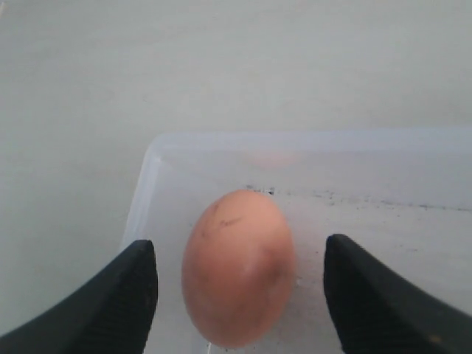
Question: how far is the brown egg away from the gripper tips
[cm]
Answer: 0.2 cm

